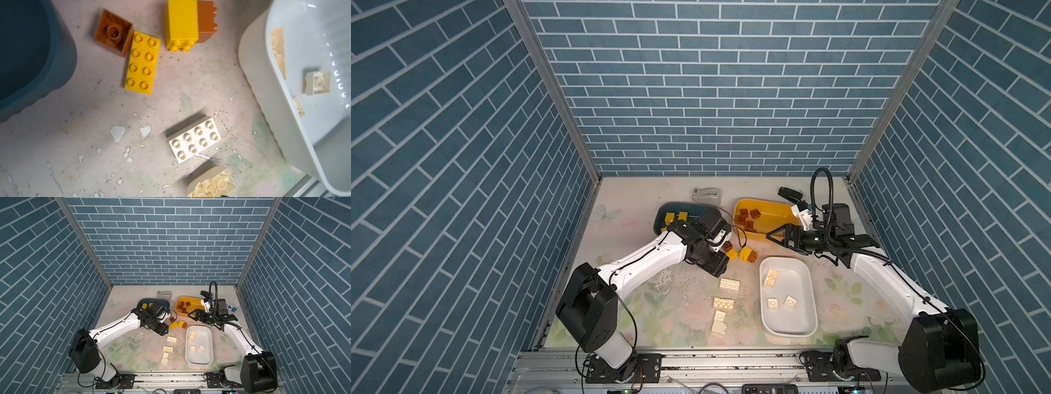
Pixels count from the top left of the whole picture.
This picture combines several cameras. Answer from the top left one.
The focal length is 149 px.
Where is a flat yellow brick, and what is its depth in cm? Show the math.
Pixel: (143, 62)
Edges: (129, 60), (156, 65)
Apparent span = √((156 - 129)² + (65 - 60)²) = 27 px
Real span ≈ 3.2 cm
Distance from the camera = focal length × real span / apparent span = 149 × 3.2 / 27 = 17.7 cm
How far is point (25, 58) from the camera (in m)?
0.161
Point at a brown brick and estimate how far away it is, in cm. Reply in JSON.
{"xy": [113, 33], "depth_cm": 16.2}
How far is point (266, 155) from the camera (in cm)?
23.5
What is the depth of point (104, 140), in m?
0.188
